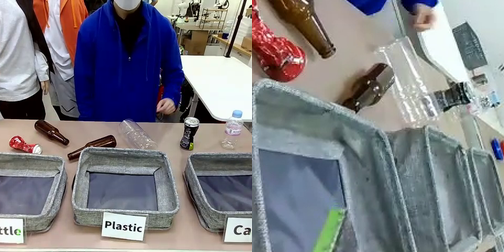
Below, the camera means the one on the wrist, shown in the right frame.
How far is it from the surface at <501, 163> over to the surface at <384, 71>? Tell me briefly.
182.2 centimeters or so.
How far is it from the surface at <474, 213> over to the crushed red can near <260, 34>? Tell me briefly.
59.0 centimeters or so.
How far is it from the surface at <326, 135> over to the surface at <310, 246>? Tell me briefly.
15.2 centimeters or so.
